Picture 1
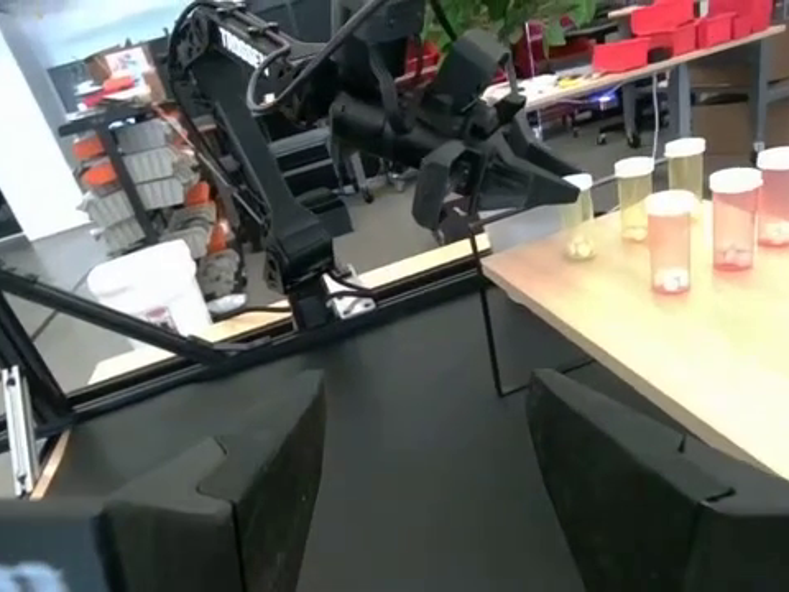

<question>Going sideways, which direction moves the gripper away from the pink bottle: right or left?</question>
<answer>Left</answer>
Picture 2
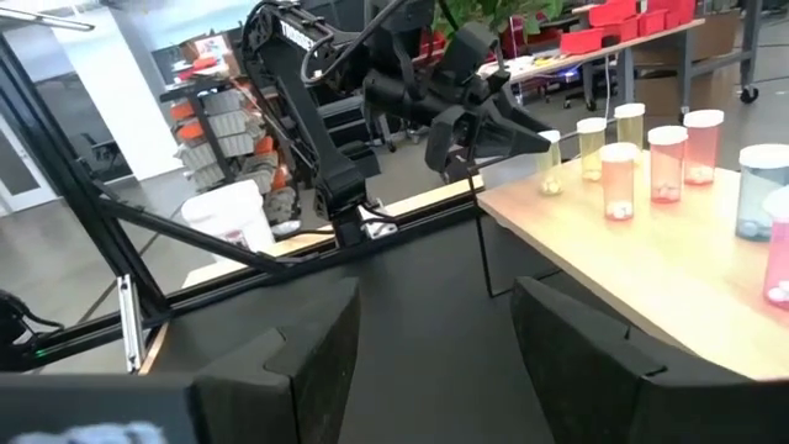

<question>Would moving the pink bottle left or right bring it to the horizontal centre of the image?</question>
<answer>Left</answer>
